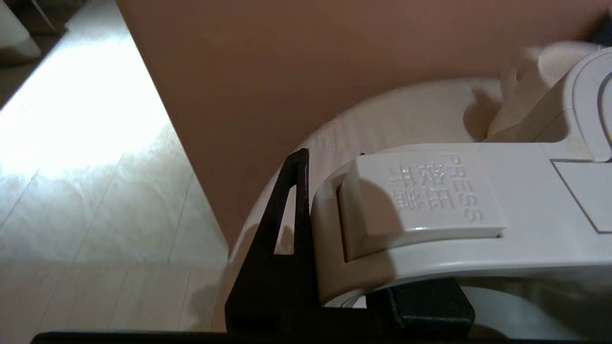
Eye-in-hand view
Distance of pixel <77, 113> from the lens in inches?
57.0 in, roughly.
Pick the farther one: pixel <118, 55> or pixel <316, 35>.
It's pixel <118, 55>.
Work out how far pixel <286, 53> is from the camera's viewpoint. In inches, please.
15.1 in, roughly.
